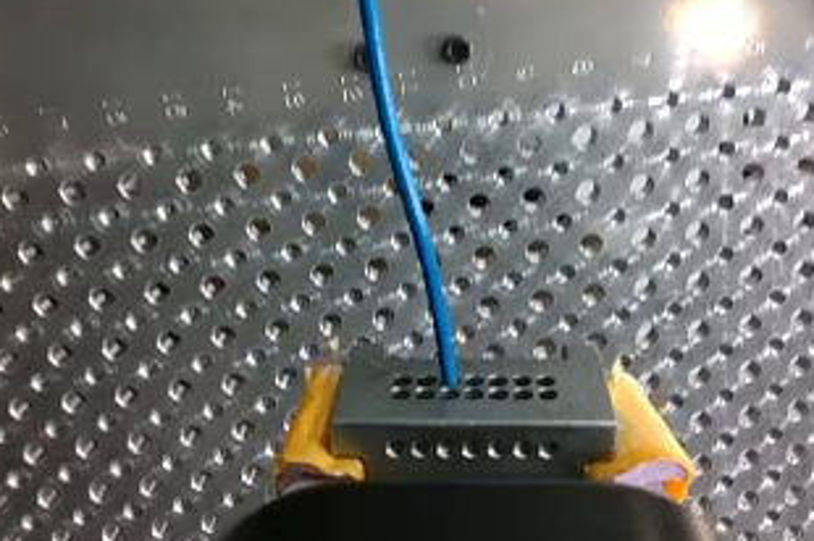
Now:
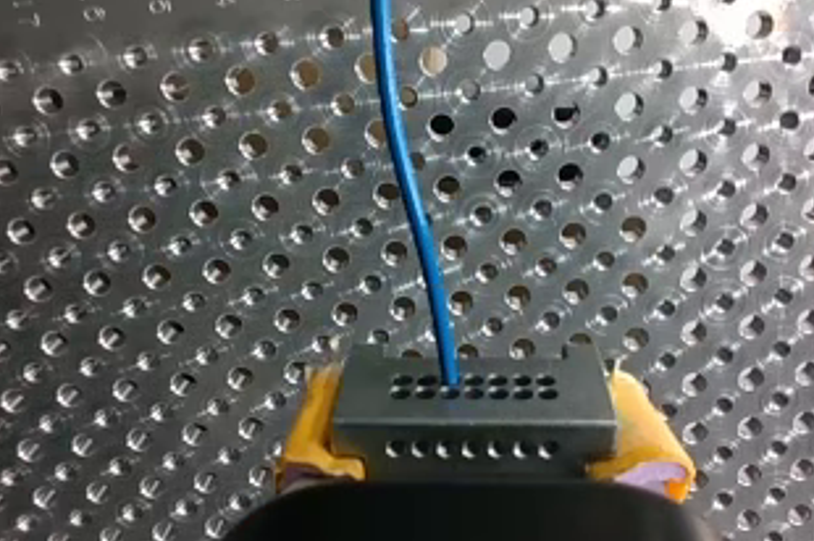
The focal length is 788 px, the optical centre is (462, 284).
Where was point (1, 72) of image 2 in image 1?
[31, 167]
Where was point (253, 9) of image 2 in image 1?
[258, 114]
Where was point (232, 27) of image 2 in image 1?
[239, 129]
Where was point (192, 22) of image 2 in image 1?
[204, 124]
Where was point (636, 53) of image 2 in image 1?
[593, 146]
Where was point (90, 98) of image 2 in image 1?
[111, 188]
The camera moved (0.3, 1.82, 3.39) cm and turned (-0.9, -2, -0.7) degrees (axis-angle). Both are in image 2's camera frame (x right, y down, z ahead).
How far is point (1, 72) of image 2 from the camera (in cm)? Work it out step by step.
Match in image 1: (31, 167)
Lens distortion: small
Without the rotation = (31, 167) rotated by (0.9, 2, 0.7) degrees = (67, 152)
Disparity in y = 152 - 72 = 80 px
Pixels from centre = 152 - 284 = -132 px
Depth = (focal length · move down - pixels from centre · move ahead) / disparity = (788 · 1.82 - (-132) · 3.39) / 80 = (1434.16 - (-447.48)) / 80 = 1881.64 / 80 = 23.5 cm
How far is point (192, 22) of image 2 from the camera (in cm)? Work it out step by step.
Match in image 1: (204, 124)
Lens distortion: small
Without the rotation = (204, 124) rotated by (0.9, 2, 0.7) degrees = (235, 110)
Disparity in y = 110 - 22 = 88 px
Pixels from centre = 110 - 284 = -174 px
Depth = (focal length · move down - pixels from centre · move ahead) / disparity = (788 · 1.82 - (-174) · 3.39) / 88 = (1434.16 - (-589.86)) / 88 = 2024.02 / 88 = 23.0 cm
